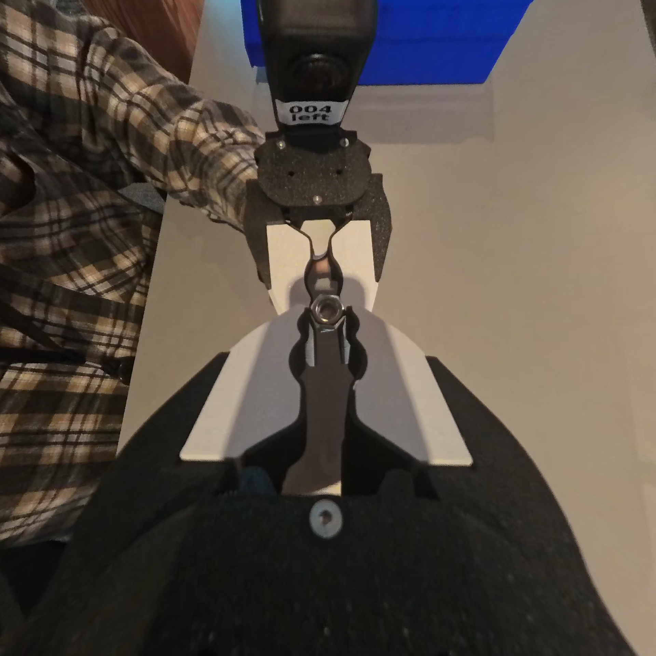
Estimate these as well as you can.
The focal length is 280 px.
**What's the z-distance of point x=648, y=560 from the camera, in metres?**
Approximately 0.229 metres.

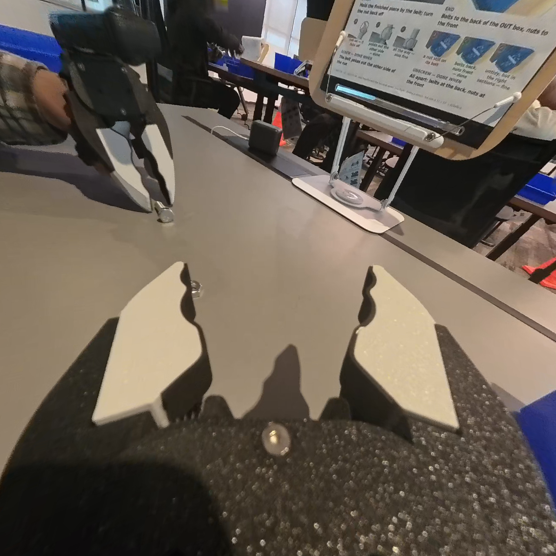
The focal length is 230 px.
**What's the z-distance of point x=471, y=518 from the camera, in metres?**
Approximately 0.040 metres.

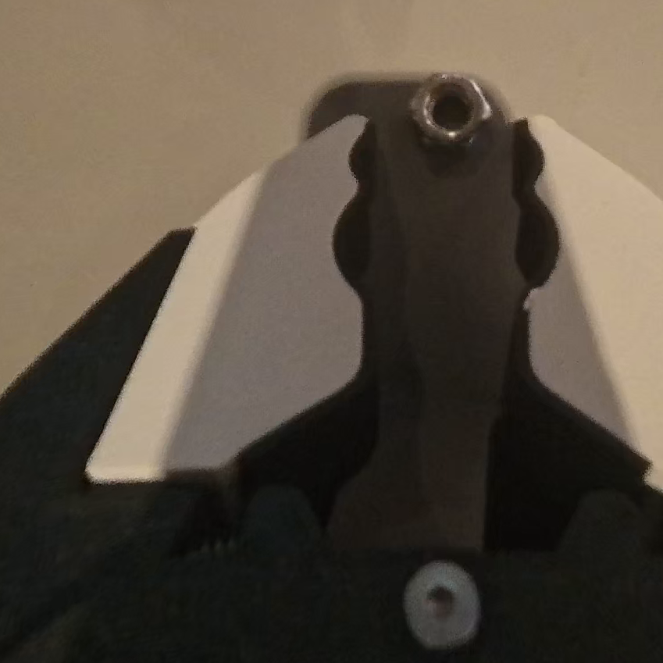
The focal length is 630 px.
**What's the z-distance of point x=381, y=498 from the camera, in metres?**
Approximately 0.150 metres.

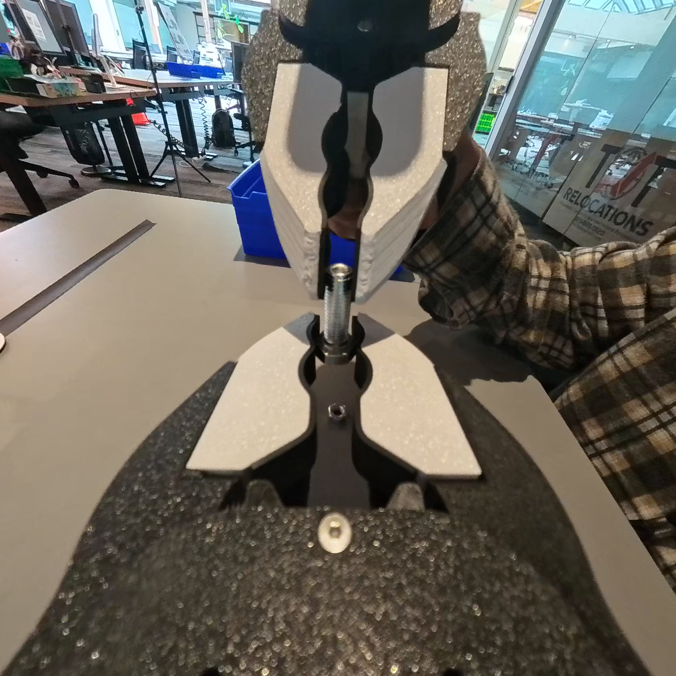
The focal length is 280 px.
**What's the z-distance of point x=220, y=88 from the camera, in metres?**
Approximately 3.536 metres.

